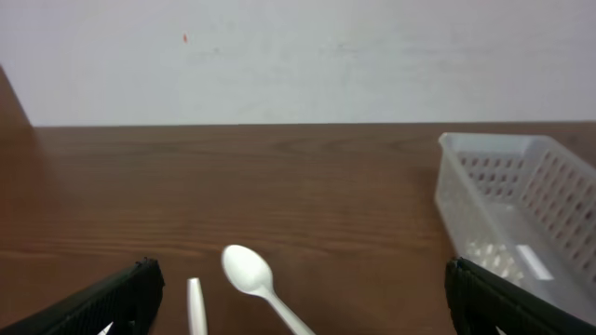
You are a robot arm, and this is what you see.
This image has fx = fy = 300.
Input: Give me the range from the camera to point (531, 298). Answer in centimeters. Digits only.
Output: 6.7
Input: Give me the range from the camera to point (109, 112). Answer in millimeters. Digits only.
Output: 590
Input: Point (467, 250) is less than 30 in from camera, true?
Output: Yep.
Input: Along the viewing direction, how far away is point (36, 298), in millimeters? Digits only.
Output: 274
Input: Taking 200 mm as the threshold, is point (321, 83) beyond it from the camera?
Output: Yep.
